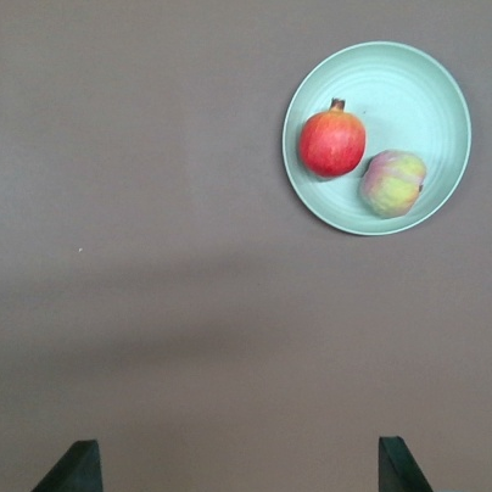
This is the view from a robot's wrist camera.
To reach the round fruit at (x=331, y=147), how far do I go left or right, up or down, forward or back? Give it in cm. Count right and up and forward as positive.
[8.2, 15.7, 37.7]
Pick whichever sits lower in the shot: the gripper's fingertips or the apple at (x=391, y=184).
the gripper's fingertips
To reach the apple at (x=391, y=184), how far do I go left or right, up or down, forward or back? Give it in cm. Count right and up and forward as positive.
[15.0, 11.8, 38.0]
